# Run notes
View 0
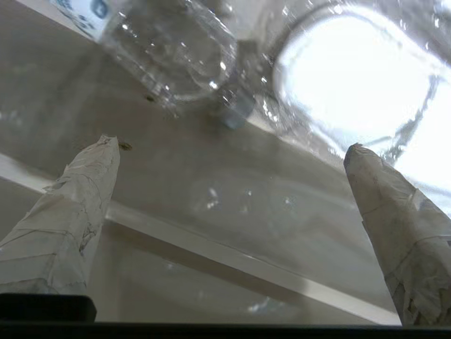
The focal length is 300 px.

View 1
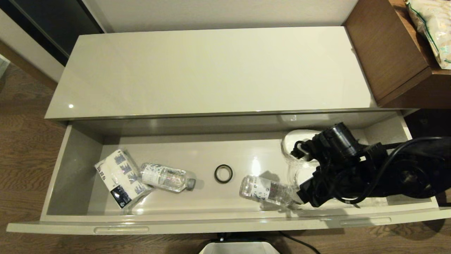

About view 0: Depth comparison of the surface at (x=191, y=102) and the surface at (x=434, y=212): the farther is the surface at (x=191, y=102).
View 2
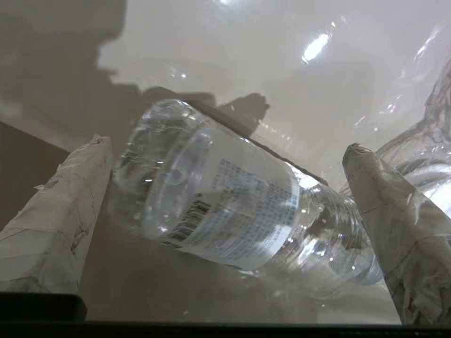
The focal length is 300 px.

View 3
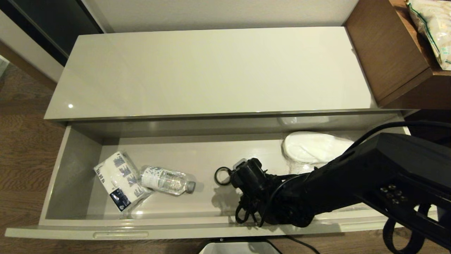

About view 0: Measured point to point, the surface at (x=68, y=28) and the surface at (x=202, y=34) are 10.5 cm apart.
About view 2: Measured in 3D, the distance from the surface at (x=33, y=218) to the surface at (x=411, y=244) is 10.0 cm.
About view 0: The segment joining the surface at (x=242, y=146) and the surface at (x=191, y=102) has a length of 5.8 cm.
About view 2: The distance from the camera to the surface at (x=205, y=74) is 16.4 cm.
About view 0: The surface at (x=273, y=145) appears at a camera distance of 26.2 cm.
